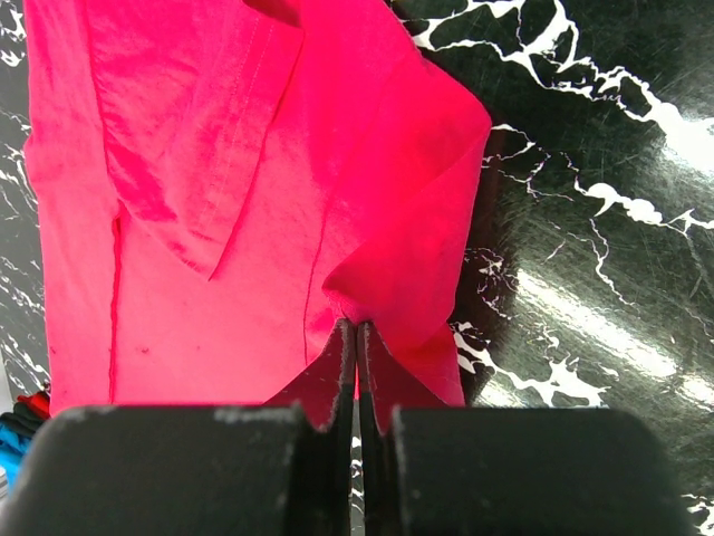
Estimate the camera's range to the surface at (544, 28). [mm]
~164 mm

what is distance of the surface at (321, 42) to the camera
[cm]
~20.4 cm

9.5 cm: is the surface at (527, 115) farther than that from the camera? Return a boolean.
true

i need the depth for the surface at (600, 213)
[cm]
~17.9 cm

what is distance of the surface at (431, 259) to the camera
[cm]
~18.8 cm

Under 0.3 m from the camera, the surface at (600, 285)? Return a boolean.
true

